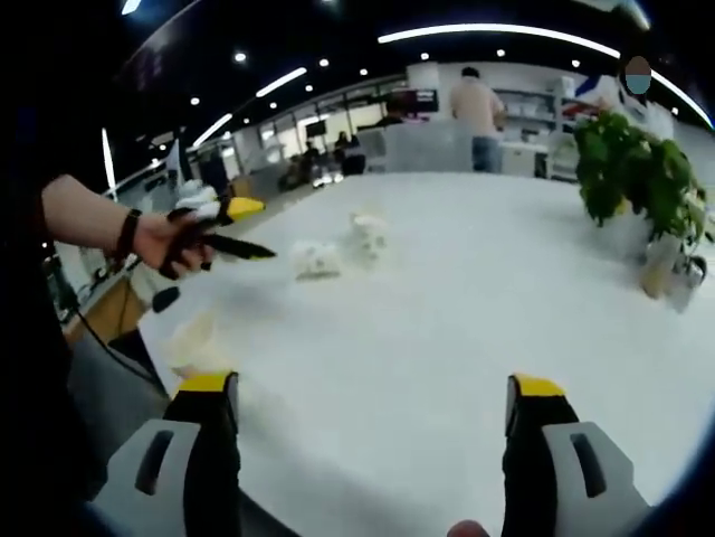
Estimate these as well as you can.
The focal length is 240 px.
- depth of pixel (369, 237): 389 millimeters
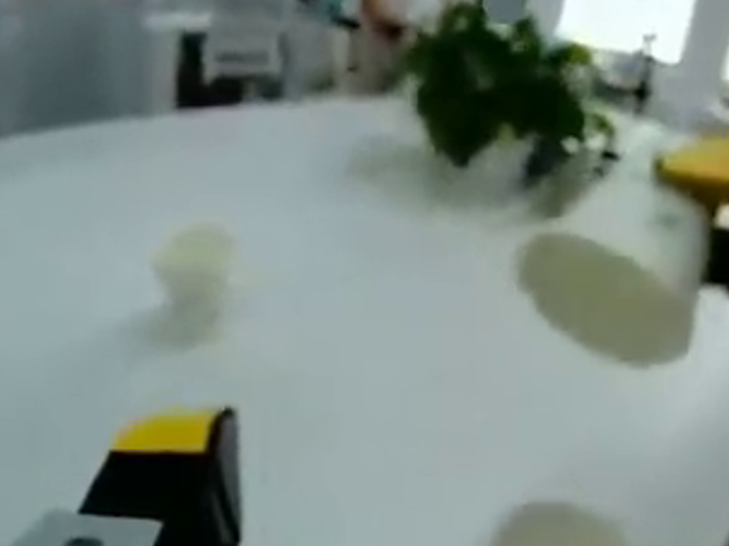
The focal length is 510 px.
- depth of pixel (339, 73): 2535 millimeters
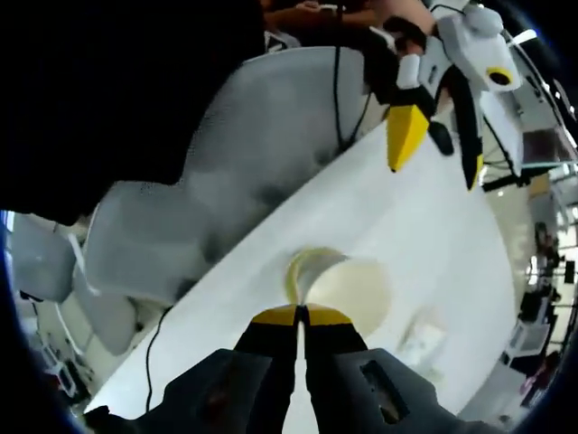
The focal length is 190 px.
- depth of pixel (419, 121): 99 millimeters
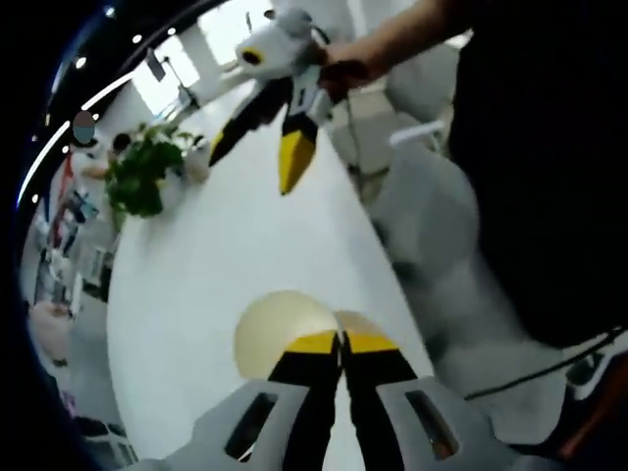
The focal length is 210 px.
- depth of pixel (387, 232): 349 millimeters
